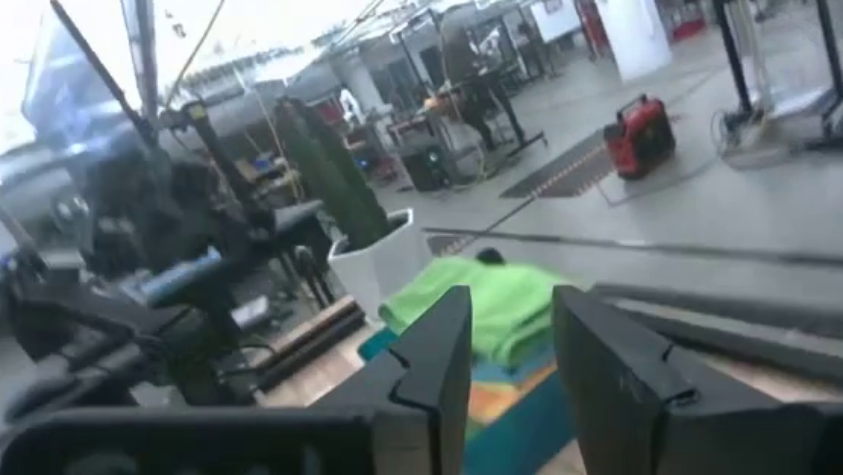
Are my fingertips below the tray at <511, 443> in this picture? No.
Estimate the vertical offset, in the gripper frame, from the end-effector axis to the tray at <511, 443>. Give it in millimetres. It's 227 mm down in the gripper's frame.
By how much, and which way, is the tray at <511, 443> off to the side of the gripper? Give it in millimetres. Approximately 25 mm to the right.
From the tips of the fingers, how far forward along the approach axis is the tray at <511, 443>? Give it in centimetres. 18.4 cm in the pointing direction.
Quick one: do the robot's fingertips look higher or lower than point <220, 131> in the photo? In the photo, the robot's fingertips appear lower than point <220, 131>.
